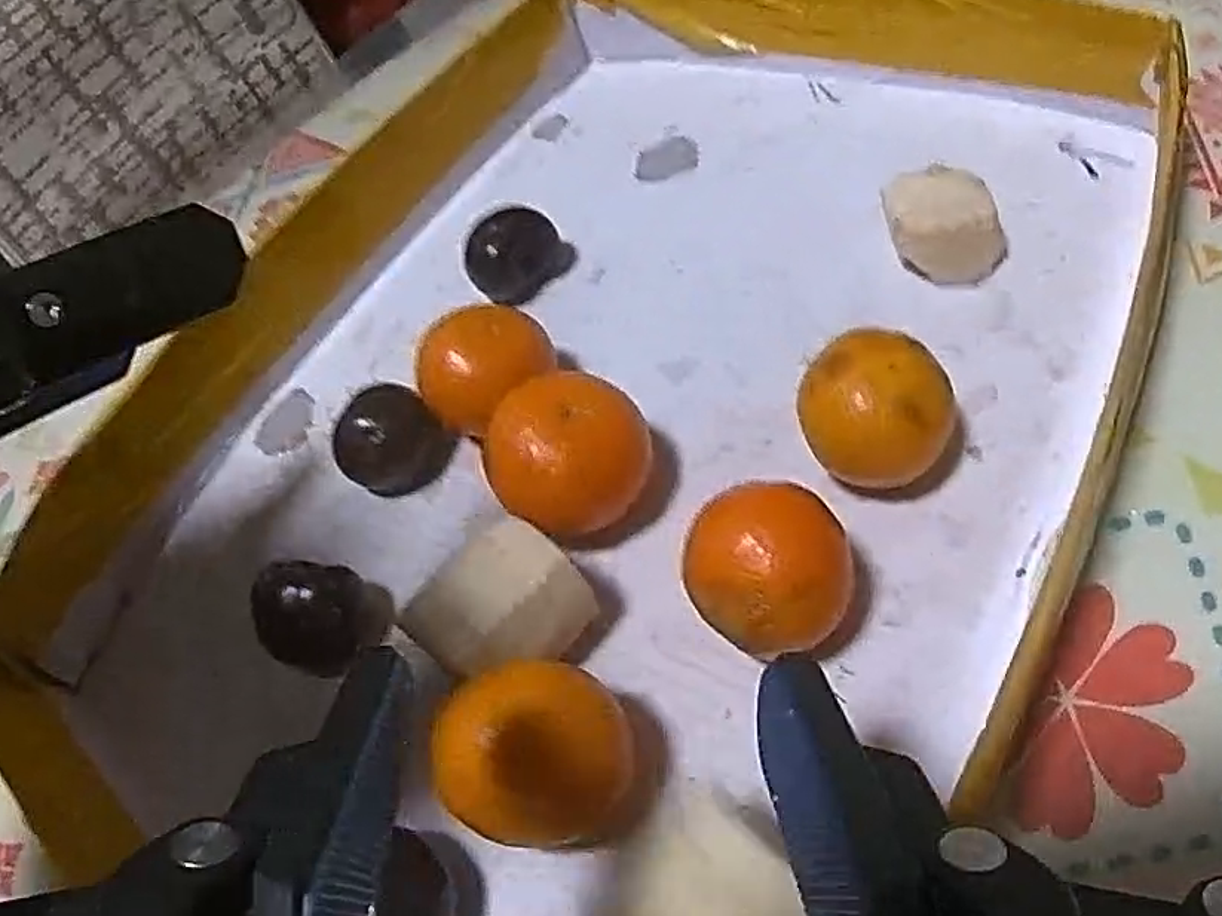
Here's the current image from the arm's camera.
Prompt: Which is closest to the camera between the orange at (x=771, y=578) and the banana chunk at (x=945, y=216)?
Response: The orange.

